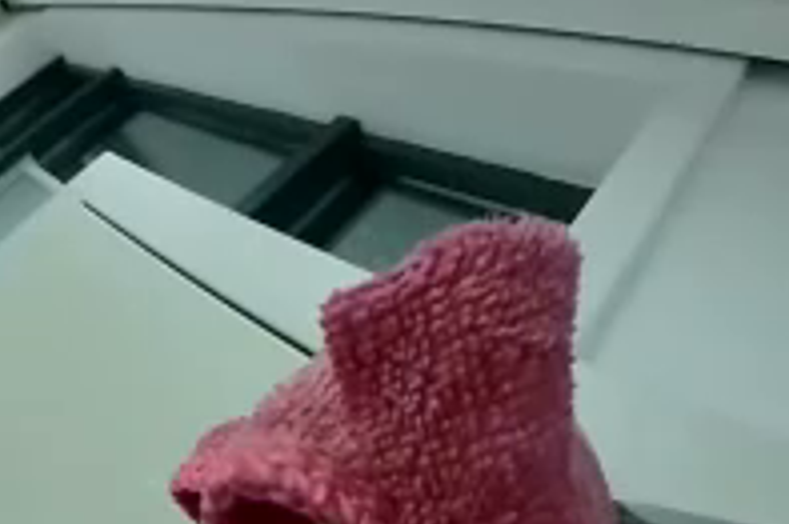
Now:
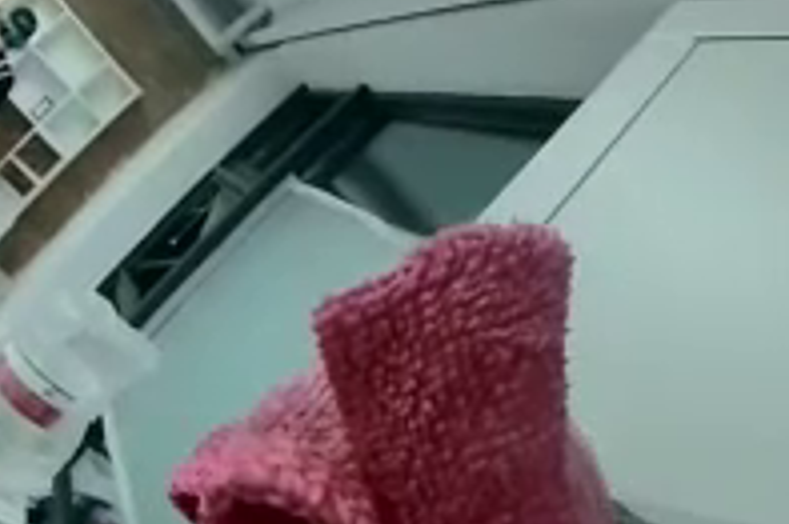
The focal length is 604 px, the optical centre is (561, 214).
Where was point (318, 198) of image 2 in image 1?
[50, 185]
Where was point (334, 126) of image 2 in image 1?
[82, 107]
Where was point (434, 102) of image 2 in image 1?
[182, 99]
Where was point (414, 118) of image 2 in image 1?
[162, 111]
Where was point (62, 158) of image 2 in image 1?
out of view
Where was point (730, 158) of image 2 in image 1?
[15, 322]
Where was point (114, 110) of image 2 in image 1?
out of view
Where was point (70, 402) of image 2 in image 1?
out of view
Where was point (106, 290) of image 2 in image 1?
out of view
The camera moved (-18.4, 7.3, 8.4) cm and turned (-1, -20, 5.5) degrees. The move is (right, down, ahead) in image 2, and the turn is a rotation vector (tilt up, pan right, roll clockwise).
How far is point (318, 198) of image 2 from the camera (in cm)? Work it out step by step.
Match in image 1: (50, 185)
Lens distortion: too large to triangulate
Estimated depth ≈ 244.5 cm
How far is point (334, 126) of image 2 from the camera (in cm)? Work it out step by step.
Match in image 1: (82, 107)
Lens distortion: too large to triangulate
Estimated depth ≈ 284.8 cm
